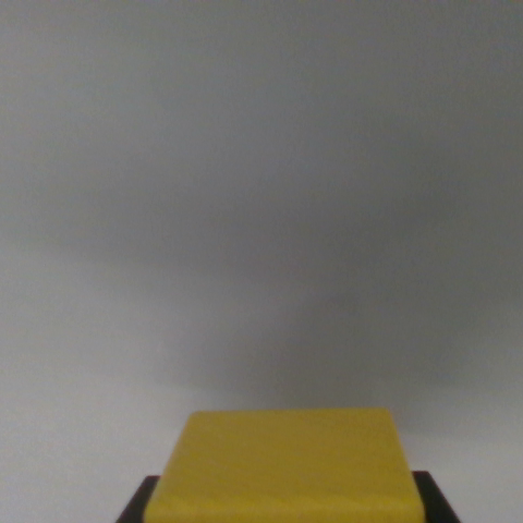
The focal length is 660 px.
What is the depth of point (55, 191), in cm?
17.2
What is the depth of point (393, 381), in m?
0.18
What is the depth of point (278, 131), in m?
0.17
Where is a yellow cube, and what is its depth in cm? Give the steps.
Position in the image: (313, 465)
Edge pixels: (167, 465), (408, 465)
Apparent size = 408 - 167 = 241 px
Physical size ≈ 4.4 cm
Depth = focal length * physical size / apparent size = 660 * 4.4 / 241 = 12.0 cm
